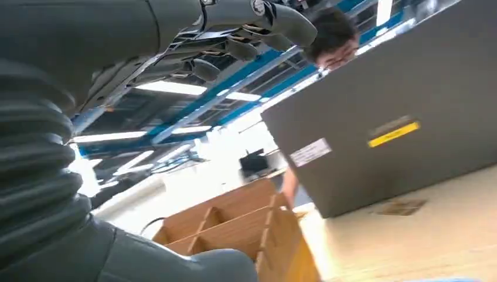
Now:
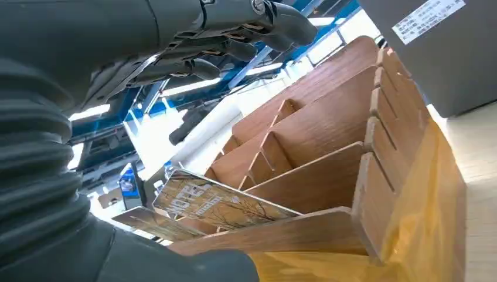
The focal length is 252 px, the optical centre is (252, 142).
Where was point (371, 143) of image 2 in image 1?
[257, 274]
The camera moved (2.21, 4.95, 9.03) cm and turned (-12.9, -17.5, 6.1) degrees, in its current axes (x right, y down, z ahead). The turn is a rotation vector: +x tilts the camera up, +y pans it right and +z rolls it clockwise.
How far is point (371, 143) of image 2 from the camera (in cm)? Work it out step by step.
Match in image 1: (257, 274)
Lens distortion: small
Without the rotation = (257, 274) rotated by (12.9, 17.5, -6.1) degrees = (344, 208)
Parallax in y = 208 − 143 = 65 px
Pixels from centre = 208 − 142 = 66 px
Depth = (focal length × move down − pixels from centre × move ahead) / parallax = (252 × 4.95 − 66 × 9.03) / 65 = (1247.4 − 595.98) / 65 = 651.42 / 65 = 10.0 cm
